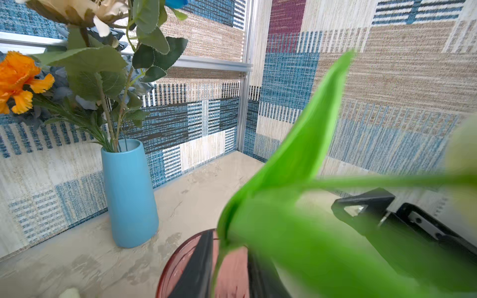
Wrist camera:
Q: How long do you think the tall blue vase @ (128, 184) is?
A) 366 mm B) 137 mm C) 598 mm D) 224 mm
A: D) 224 mm
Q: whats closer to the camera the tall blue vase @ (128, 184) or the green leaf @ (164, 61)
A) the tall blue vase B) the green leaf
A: B) the green leaf
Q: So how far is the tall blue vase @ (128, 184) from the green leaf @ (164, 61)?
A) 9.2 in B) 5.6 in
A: A) 9.2 in
